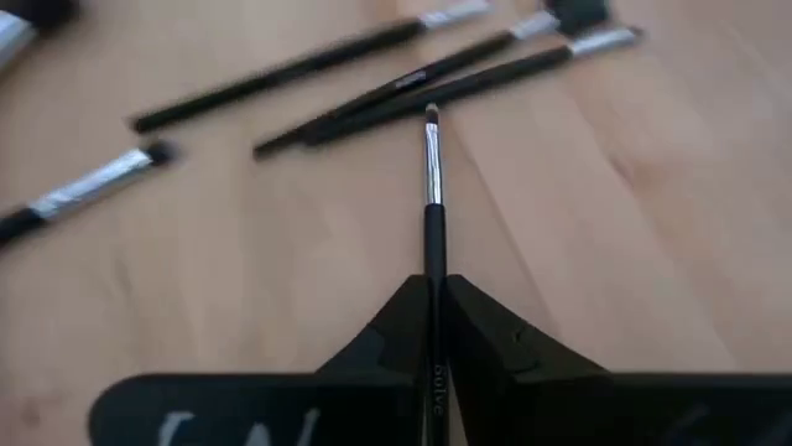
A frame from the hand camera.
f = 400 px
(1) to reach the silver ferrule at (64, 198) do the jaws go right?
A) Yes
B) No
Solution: B)
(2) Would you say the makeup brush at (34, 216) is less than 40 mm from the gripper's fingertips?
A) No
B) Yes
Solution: A)
